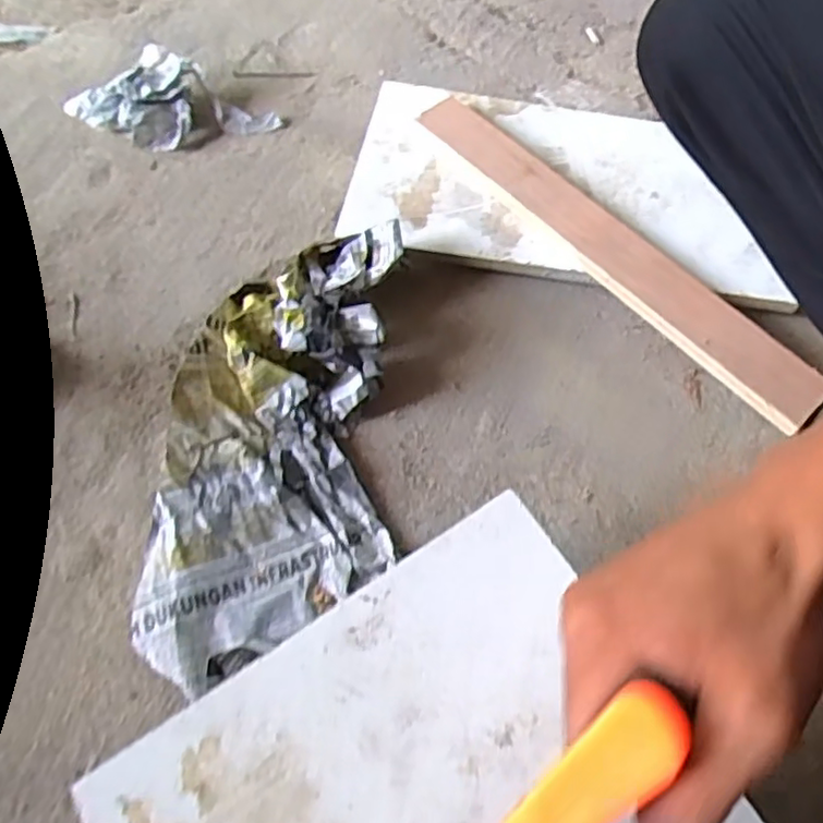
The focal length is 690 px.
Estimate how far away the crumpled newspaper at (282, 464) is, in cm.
51.5
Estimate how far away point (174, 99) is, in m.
0.690
